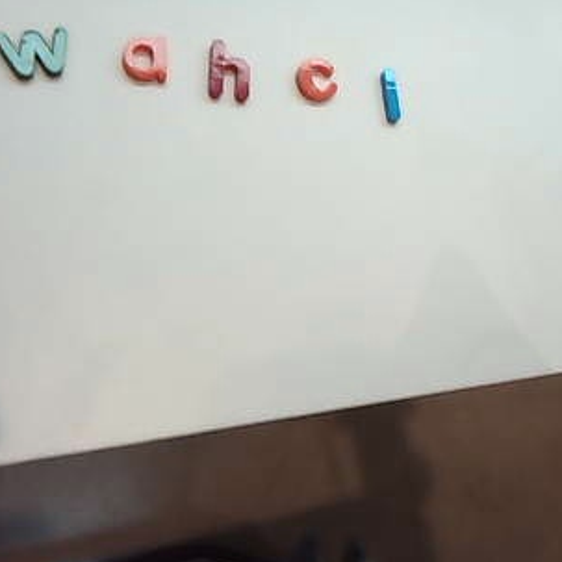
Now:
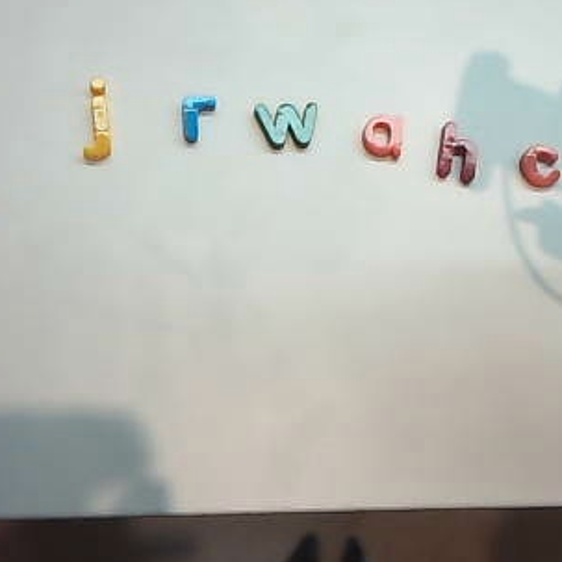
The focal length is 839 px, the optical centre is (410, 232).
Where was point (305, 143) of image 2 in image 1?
[56, 72]
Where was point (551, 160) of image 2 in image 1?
[328, 73]
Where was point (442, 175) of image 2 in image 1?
[214, 95]
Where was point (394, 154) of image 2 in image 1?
[159, 77]
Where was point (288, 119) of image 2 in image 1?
[34, 47]
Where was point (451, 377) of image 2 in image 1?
[242, 299]
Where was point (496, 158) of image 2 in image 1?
[270, 75]
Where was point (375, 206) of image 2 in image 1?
[144, 133]
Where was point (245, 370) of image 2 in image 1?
[16, 317]
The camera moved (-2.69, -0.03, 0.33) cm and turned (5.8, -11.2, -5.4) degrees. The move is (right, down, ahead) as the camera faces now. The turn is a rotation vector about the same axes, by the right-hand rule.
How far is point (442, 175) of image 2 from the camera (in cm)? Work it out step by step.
Match in image 1: (214, 95)
Lens distortion: small
Corrected for the turn = (214, 95) rotated by (-5.8, 11.2, 5.4) degrees = (392, 174)
Shift in x = 392 − 442 = -50 px
Pixels from centre = 392 − 410 = -18 px
Depth = (focal length × move right − pixels from centre × move ahead) / shift = (839 × (-2.69) − (-18) × 0.33) / (-50) = (-2256.91 − (-5.94)) / (-50) = -2250.97 / (-50) = 45.0 cm
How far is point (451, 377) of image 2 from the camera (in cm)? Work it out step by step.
Match in image 1: (242, 299)
Lens distortion: small
Corrected for the turn = (242, 299) rotated by (-5.8, 11.2, 5.4) degrees = (398, 375)
Shift in x = 398 − 451 = -53 px
Pixels from centre = 398 − 410 = -12 px
Depth = (focal length × move right − pixels from centre × move ahead) / shift = (839 × (-2.69) − (-12) × 0.33) / (-53) = (-2256.91 − (-3.96)) / (-53) = -2252.95 / (-53) = 42.5 cm
